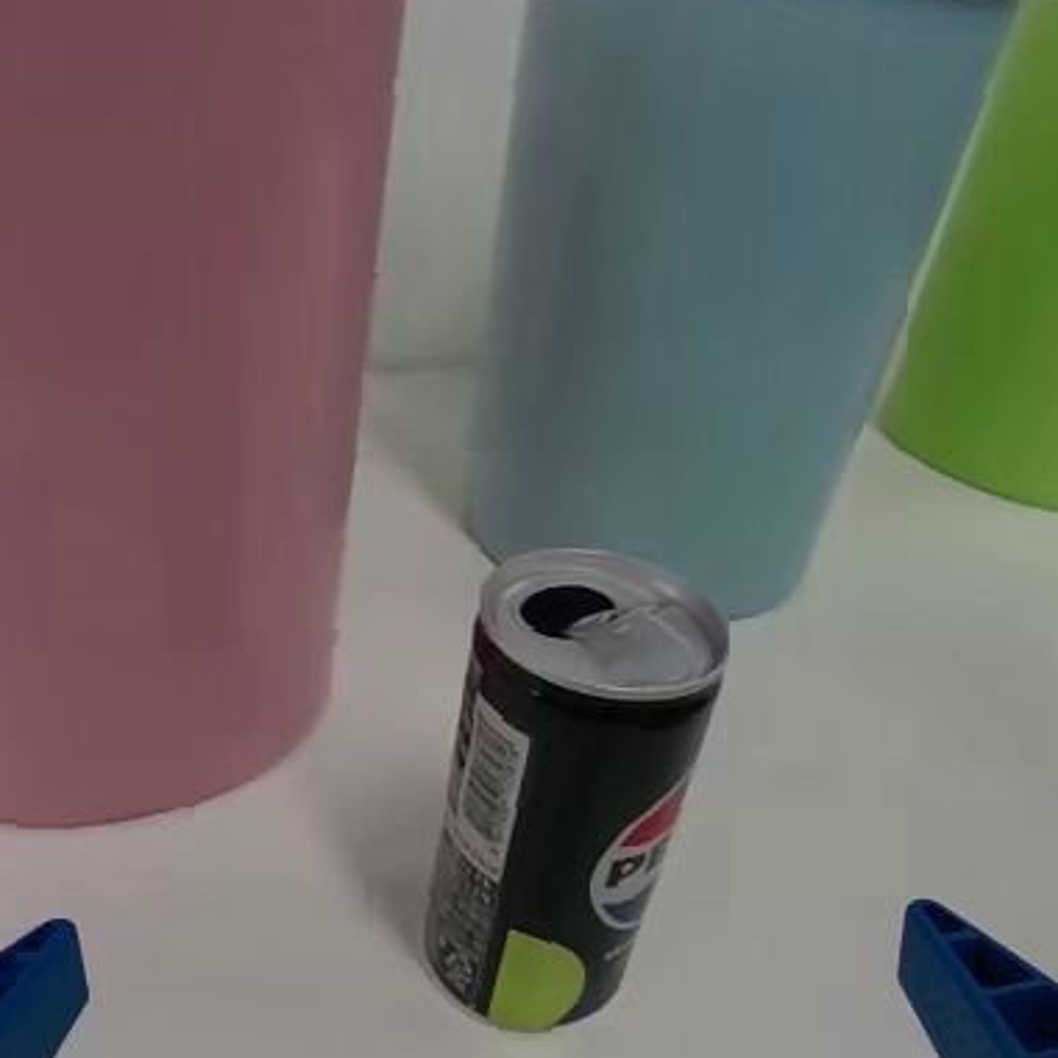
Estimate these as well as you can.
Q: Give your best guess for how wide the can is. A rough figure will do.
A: ~5cm
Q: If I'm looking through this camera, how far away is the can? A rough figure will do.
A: ~22cm
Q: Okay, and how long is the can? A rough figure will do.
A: ~11cm
